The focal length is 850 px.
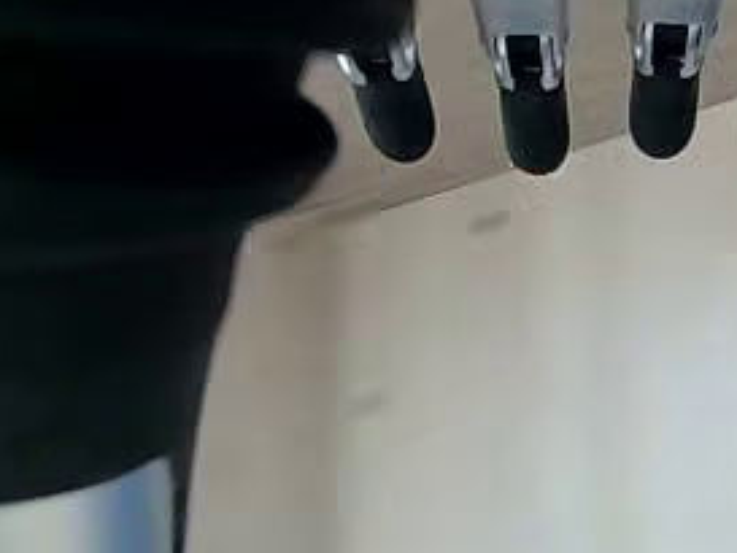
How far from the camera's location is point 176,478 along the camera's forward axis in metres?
0.10

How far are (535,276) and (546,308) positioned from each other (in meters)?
0.02

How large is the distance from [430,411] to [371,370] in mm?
53

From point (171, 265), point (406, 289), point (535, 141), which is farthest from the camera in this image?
point (406, 289)

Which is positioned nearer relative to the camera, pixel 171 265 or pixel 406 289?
pixel 171 265

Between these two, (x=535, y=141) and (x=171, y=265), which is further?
(x=535, y=141)

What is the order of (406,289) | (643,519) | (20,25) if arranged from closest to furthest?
(20,25) < (643,519) < (406,289)

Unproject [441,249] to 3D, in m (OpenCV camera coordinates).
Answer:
(0.043, -0.016, 0.494)

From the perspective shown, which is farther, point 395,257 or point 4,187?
point 395,257

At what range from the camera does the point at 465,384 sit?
0.47 meters

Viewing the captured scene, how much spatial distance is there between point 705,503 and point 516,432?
0.373 ft

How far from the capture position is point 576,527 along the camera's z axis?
0.40m

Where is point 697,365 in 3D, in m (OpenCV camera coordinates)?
(0.148, 0.040, 0.362)

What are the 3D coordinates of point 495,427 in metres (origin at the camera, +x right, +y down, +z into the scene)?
(0.068, 0.082, 0.448)

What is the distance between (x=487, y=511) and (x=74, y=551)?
0.38 metres

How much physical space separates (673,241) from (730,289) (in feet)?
0.12

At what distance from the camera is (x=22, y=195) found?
2.62 inches

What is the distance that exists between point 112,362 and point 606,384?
0.35 meters

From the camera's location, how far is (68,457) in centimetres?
8.2

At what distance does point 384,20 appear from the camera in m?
0.07

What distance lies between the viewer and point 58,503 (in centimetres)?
8.4

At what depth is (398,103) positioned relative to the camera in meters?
0.16

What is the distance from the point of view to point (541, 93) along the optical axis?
0.529 ft
